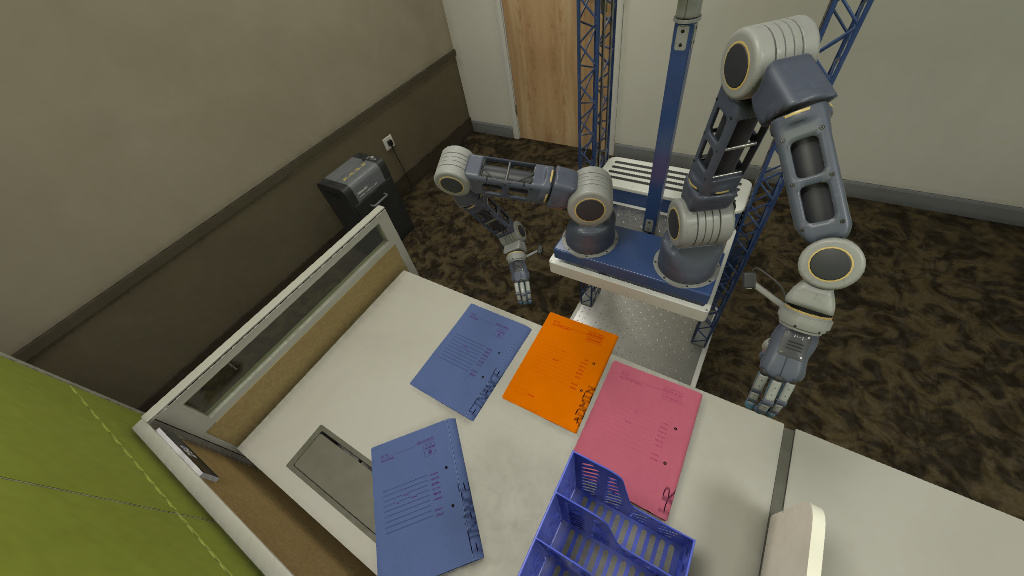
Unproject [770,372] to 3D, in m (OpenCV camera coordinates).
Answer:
(0.386, 0.126, 0.563)

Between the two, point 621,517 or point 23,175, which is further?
point 23,175

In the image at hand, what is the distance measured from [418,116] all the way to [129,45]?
1.62 meters

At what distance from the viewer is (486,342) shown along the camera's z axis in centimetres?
111.4

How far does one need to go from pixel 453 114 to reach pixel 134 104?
2.06 m

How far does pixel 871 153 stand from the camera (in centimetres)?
209.4

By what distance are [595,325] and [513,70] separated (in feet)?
7.04

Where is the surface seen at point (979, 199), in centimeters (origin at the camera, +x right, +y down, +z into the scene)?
(247.9, -46.9, 200.0)

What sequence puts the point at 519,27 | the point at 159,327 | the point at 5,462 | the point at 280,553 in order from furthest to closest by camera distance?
the point at 519,27, the point at 159,327, the point at 280,553, the point at 5,462

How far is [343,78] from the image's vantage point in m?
2.27

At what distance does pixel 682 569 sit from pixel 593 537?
0.17 metres

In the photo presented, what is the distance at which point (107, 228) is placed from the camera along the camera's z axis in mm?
1603

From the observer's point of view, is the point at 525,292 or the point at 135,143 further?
the point at 135,143

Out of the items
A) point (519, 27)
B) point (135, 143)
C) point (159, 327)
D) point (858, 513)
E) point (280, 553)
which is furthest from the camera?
point (519, 27)

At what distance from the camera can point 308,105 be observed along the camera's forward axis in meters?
2.15

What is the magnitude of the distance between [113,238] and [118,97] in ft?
1.90

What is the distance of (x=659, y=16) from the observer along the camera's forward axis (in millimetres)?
2138

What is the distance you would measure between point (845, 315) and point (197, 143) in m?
3.19

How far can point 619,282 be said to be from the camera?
1039 millimetres

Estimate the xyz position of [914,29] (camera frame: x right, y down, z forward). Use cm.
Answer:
(180.5, -115.9, 169.1)

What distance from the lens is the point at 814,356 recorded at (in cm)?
170.9

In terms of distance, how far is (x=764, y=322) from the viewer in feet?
6.07

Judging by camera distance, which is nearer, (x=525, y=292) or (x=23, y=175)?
(x=525, y=292)
